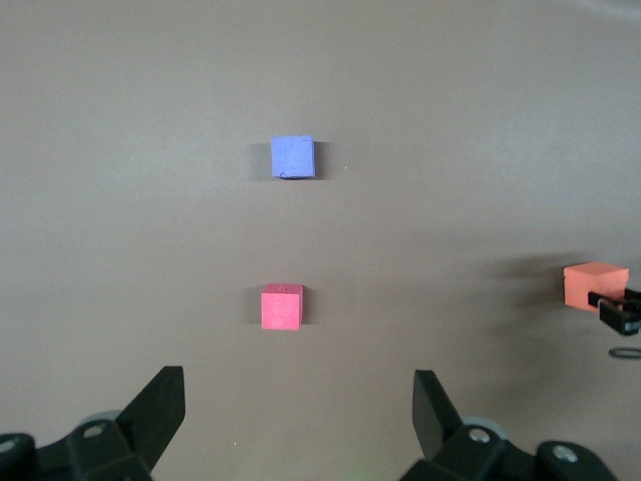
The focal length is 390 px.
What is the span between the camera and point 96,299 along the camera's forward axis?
0.678 m

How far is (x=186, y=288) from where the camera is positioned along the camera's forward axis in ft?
2.199

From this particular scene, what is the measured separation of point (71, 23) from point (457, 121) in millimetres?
635

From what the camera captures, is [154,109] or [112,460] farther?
[154,109]

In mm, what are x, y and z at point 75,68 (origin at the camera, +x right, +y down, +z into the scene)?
(-403, -286, 624)

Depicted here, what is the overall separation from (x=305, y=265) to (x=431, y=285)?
0.702 ft

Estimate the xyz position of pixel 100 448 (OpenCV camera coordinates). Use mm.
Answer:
(-56, 52, 97)

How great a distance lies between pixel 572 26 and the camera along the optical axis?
0.592 meters

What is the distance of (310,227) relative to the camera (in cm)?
64.8

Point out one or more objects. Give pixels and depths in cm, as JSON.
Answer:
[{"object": "purple-blue cube", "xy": [293, 158], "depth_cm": 57.7}, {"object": "orange block", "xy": [596, 284], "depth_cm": 57.3}, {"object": "pinkish-red cube", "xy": [282, 305], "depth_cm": 60.9}]

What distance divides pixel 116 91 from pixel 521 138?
659mm

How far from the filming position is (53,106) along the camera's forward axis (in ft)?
2.079

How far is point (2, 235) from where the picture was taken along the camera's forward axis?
26.23 inches

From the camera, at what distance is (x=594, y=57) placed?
1.959 feet

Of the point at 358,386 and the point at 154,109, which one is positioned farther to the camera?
the point at 358,386

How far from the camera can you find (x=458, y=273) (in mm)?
651

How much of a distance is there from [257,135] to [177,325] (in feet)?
1.166
